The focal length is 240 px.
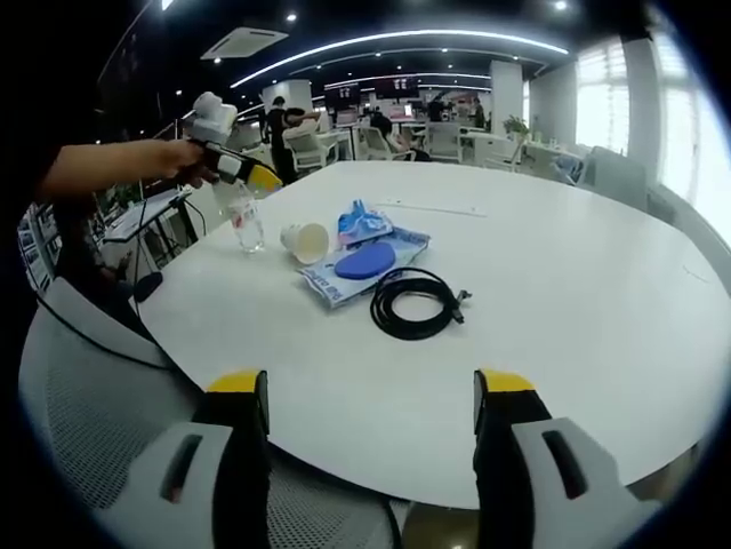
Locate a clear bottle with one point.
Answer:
(247, 224)

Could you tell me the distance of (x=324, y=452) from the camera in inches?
6.63

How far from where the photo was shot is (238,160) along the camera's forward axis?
27.3 cm

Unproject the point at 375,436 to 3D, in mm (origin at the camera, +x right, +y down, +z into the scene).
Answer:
(5, 151, 181)

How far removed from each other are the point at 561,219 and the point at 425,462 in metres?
0.680

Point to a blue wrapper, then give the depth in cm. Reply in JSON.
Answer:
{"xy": [362, 222], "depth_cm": 43.3}

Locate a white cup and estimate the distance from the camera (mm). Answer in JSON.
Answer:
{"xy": [307, 240], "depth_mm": 402}

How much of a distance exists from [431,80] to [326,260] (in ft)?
19.513

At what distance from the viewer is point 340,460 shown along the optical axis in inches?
6.37

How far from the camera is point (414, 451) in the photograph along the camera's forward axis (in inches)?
6.46

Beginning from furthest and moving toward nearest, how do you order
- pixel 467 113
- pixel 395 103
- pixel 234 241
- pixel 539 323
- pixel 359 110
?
1. pixel 467 113
2. pixel 359 110
3. pixel 395 103
4. pixel 234 241
5. pixel 539 323

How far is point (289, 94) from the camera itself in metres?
4.475

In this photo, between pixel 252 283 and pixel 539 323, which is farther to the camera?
pixel 252 283

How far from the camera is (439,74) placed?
4.019 metres

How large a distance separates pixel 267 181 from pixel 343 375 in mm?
270

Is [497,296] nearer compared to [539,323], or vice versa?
[539,323]

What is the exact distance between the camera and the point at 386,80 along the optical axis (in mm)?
2509

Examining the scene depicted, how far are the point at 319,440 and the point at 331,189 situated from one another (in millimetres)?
758

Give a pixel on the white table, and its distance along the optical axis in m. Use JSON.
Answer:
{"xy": [548, 287], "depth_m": 0.308}

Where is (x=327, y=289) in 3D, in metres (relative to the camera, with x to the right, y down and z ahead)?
(-0.059, 0.028, 0.331)

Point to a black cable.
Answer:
[416, 303]

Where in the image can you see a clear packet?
[330,285]

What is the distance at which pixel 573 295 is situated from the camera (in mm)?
283
